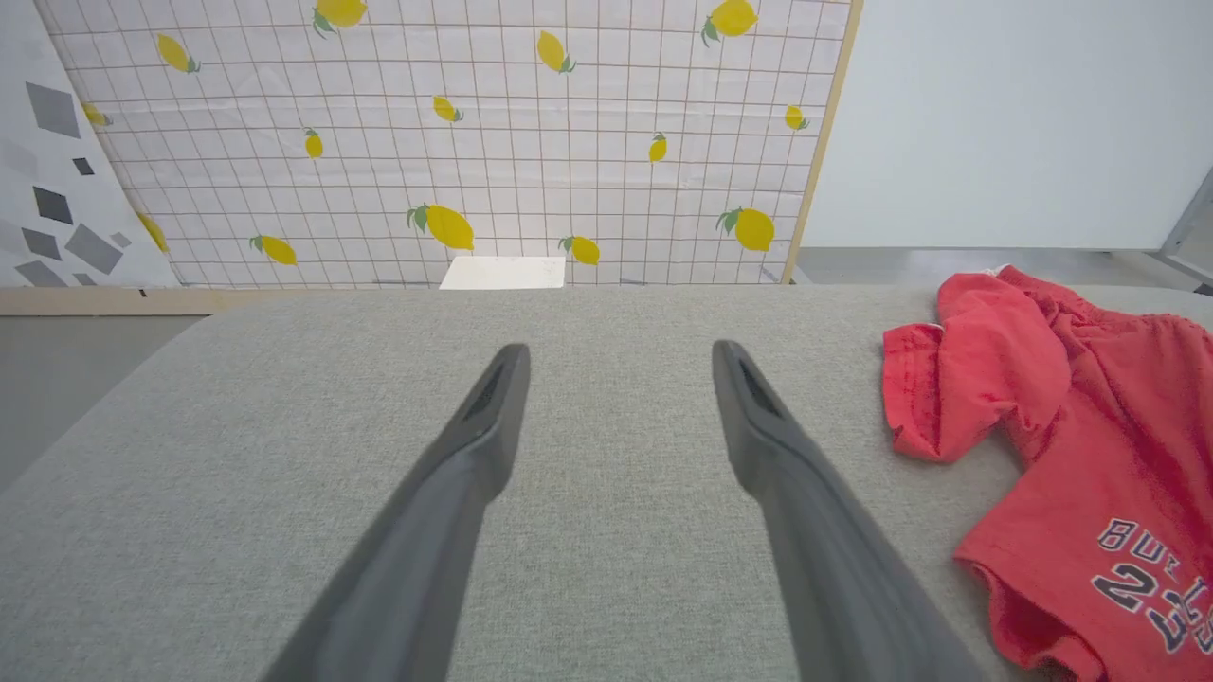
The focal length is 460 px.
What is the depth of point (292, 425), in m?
0.275
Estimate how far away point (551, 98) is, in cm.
76.7
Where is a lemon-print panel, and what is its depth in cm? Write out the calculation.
Location: (473, 143)
Opposite edges: (100, 143), (817, 143)
Size in pixels = 817 - 100 = 717 px
Physical size ≈ 127.2 cm
Depth = focal length × physical size / size in pixels = 460 × 127.2 / 717 = 81.6 cm
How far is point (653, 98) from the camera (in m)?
0.772
